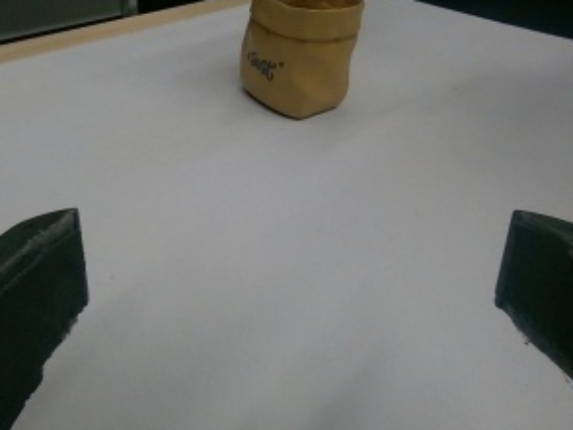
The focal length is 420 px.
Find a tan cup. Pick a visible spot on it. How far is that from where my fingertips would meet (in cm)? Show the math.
Where the fingertips would meet: at (289, 224), depth: about 11.4 cm
Tan cup: at (306, 14), depth: about 26.0 cm
Forward = object depth - fingertip depth = 26.0 - 11.4 = 14.6 cm
Right of the fingertips: about 2.3 cm
Down from the fingertips: about -12.0 cm
Distance = sqrt(forward^2 + right^2 + down^2) = sqrt(14.6^2 + 2.3^2 + (-12.0)^2) = 19.0 cm
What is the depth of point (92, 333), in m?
0.17
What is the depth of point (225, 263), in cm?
20.0
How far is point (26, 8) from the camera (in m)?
1.55
